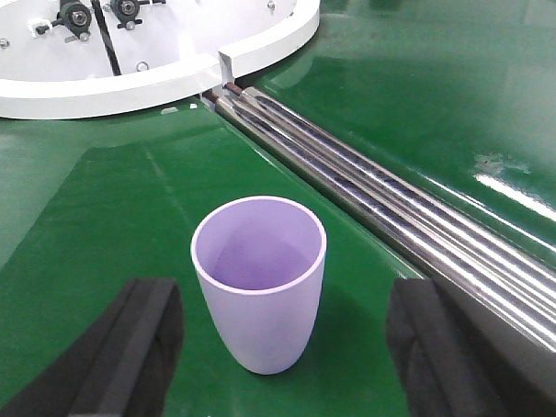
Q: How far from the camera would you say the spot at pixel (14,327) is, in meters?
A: approximately 0.350 meters
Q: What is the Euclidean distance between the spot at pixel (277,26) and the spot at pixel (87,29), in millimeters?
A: approximately 501 millimeters
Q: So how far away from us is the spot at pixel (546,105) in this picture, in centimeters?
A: approximately 54.2 centimeters
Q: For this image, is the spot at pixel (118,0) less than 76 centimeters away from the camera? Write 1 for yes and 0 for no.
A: 0
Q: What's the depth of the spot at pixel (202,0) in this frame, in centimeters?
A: approximately 100.5 centimeters
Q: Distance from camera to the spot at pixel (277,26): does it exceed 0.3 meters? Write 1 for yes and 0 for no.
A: 1
